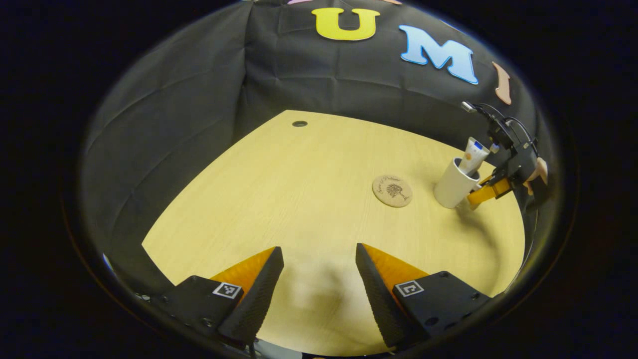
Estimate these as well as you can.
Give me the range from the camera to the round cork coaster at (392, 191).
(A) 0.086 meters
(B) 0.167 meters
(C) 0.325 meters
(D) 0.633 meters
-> C
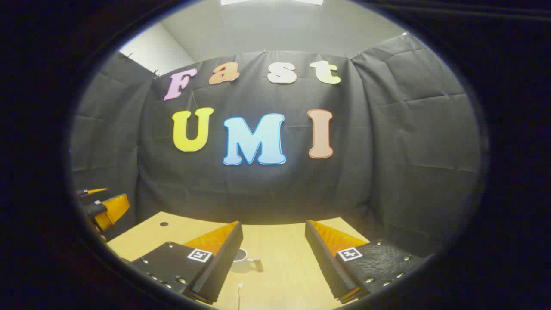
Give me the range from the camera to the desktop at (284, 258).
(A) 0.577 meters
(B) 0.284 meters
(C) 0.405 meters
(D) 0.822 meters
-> C
